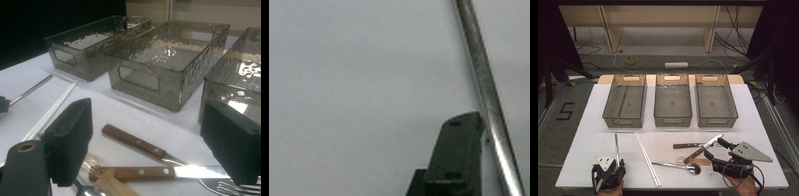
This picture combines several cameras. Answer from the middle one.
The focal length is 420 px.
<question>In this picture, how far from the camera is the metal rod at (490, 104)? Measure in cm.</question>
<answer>12.4 centimeters</answer>
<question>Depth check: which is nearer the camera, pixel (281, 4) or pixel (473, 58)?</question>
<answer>pixel (473, 58)</answer>
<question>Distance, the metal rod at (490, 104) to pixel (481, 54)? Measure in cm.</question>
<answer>2.0 centimeters</answer>
